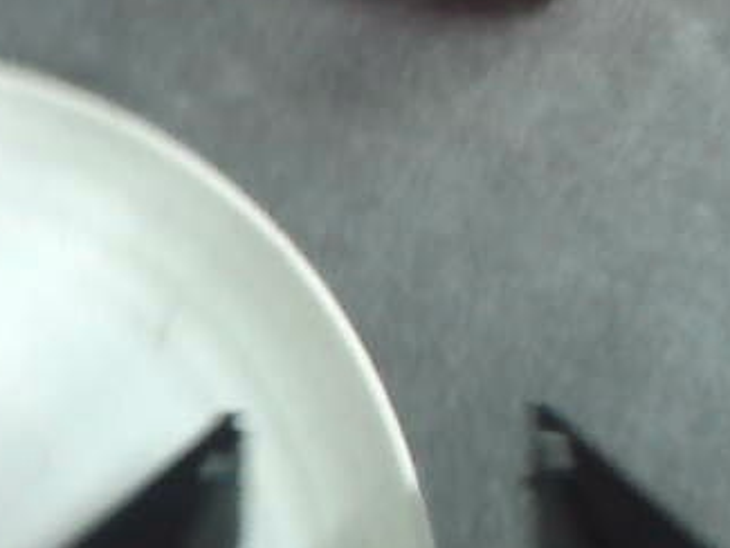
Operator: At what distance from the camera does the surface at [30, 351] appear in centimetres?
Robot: 18.1
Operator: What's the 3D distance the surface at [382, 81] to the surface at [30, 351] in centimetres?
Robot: 9.3
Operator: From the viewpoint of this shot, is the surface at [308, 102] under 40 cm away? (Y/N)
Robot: Y
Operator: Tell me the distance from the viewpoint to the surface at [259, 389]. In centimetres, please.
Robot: 18.0
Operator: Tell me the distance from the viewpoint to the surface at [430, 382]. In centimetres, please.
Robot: 18.8
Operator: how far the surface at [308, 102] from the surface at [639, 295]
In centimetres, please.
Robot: 8.0
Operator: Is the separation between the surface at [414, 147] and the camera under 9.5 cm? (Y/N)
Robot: N
